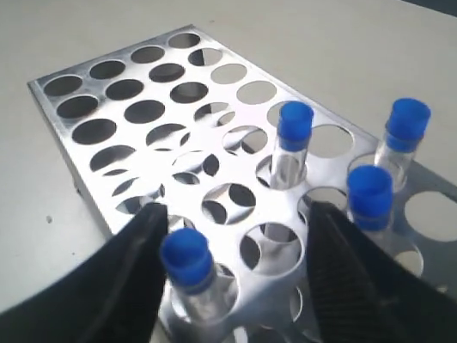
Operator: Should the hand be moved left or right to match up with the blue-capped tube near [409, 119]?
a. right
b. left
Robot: a
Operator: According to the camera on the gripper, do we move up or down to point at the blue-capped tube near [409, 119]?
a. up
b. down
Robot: a
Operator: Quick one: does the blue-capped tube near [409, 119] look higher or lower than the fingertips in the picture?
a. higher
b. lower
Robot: a
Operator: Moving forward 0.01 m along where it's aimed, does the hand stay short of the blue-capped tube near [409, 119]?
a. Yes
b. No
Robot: a
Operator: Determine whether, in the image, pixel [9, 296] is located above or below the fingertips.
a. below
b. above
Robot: a
